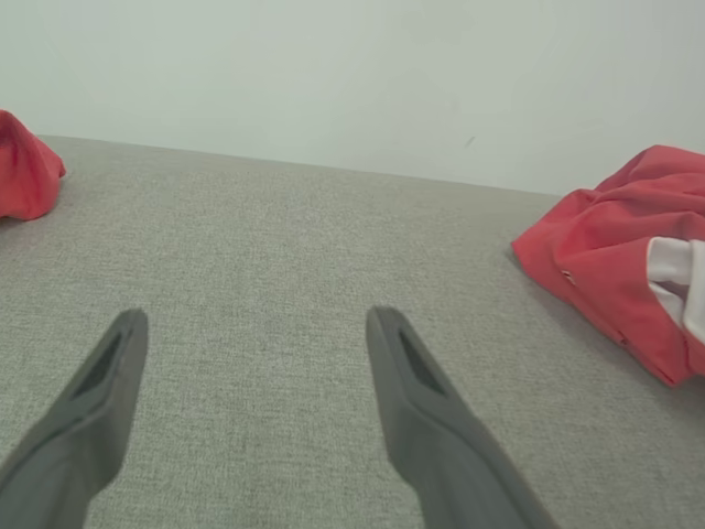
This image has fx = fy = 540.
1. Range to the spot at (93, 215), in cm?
31.8 centimeters.
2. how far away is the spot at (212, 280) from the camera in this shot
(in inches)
11.1 inches.
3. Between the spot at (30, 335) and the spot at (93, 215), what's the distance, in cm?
11.7 centimeters.
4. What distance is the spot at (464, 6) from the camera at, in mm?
616 millimeters.
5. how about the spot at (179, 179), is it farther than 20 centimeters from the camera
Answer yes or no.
Yes.
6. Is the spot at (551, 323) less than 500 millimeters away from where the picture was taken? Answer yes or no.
Yes.
